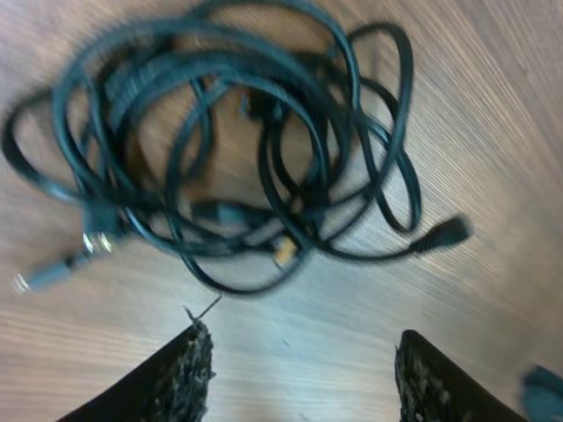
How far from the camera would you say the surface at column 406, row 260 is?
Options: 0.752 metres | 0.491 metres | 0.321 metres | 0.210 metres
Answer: 0.321 metres
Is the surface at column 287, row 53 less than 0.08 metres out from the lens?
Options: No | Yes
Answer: No
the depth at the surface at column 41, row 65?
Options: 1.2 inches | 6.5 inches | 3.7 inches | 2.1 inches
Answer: 6.5 inches
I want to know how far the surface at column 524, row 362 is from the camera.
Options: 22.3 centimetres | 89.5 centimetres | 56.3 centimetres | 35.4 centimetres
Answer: 56.3 centimetres
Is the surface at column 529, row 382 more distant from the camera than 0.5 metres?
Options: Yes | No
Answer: No
